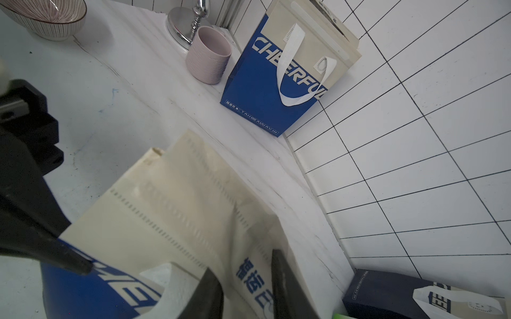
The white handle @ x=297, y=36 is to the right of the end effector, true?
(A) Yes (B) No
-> A
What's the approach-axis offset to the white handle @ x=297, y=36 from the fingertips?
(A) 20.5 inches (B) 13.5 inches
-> B
